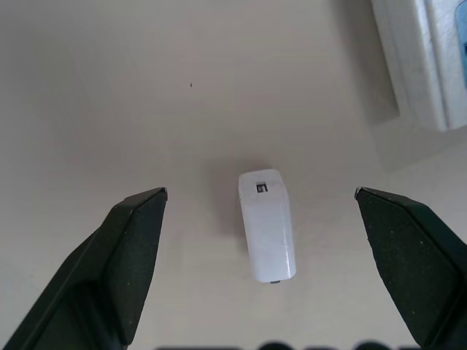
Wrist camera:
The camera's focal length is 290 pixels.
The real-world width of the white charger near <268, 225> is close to 2.2 cm.
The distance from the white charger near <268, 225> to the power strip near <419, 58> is 9.3 cm.
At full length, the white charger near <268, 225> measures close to 5.7 cm.
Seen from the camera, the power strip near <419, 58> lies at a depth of 11.1 cm.
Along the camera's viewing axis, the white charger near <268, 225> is 13.6 cm out.
